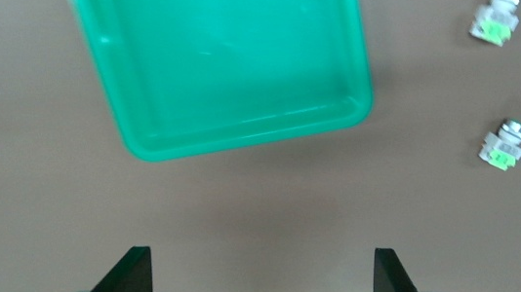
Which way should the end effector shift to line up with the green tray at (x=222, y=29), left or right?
Left.
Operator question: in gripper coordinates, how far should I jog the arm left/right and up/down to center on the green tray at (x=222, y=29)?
7.2 cm left, 14.1 cm up.
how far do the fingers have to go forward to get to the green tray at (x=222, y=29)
About 32.7 cm.
